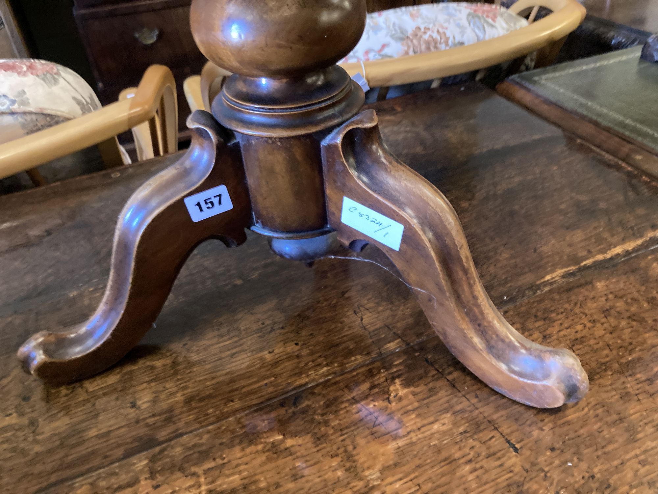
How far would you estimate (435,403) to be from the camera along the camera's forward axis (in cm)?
43

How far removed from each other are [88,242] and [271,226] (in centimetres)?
31

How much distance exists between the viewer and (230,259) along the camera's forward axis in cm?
59

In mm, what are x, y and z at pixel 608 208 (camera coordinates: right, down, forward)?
(363, -50, 625)

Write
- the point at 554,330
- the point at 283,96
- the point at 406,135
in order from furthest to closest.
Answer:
the point at 406,135
the point at 554,330
the point at 283,96

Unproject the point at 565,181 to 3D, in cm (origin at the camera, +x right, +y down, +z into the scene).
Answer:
(33, -9, 68)

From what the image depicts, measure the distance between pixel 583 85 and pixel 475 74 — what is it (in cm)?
20

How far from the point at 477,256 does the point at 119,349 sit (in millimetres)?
405

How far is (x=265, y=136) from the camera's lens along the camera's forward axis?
1.27 feet

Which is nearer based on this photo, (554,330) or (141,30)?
(554,330)

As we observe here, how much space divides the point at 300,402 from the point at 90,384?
205mm

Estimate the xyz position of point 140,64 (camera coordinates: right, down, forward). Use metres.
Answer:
(-0.64, -0.62, 1.64)

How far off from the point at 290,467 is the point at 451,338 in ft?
0.59

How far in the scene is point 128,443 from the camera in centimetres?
41

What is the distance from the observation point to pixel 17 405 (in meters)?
0.44

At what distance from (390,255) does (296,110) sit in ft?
0.52

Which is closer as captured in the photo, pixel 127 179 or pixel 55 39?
pixel 127 179

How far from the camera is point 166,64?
5.48 feet

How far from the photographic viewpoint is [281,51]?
1.12ft

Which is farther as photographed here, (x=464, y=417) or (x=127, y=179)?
(x=127, y=179)

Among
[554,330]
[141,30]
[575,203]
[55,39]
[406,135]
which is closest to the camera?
[554,330]

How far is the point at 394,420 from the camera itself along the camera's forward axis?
419 millimetres

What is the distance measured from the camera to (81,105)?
90 centimetres
